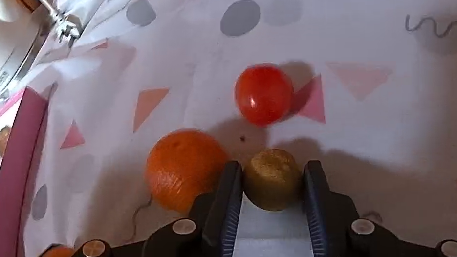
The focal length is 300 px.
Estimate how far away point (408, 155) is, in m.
0.114
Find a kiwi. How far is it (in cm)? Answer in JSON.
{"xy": [272, 179], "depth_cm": 11.0}
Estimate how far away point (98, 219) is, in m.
0.148
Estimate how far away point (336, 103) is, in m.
0.142
